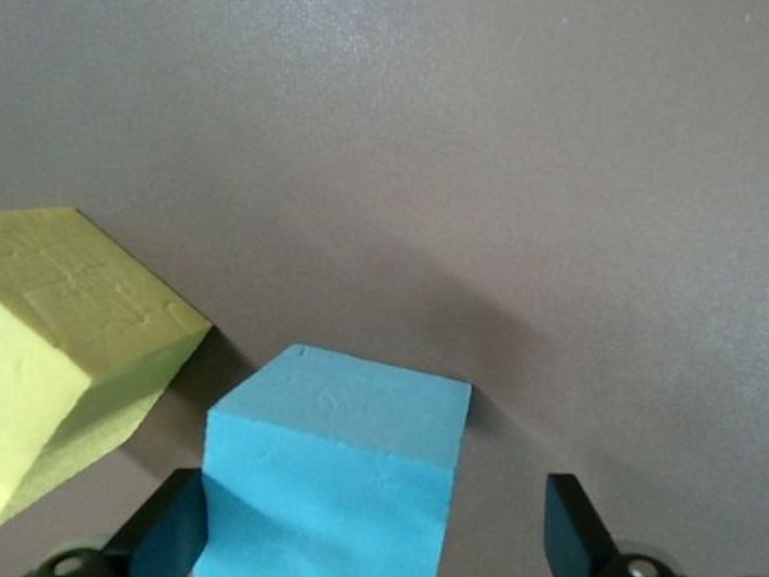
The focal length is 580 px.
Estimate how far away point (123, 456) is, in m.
0.21
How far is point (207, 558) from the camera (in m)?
0.14
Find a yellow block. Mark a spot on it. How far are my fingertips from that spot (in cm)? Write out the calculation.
Where the fingertips would meet: pixel (378, 502), depth: about 16.4 cm
Yellow block: pixel (39, 352), depth: about 13.9 cm
Forward = object depth - fingertip depth = 13.9 - 16.4 = -2.5 cm
Right of the fingertips: about -8.2 cm
Down from the fingertips: about -4.6 cm
Straight-line distance = sqrt(forward^2 + right^2 + down^2) = sqrt((-2.5)^2 + (-8.2)^2 + (-4.6)^2) = 9.7 cm
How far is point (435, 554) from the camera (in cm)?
13.5
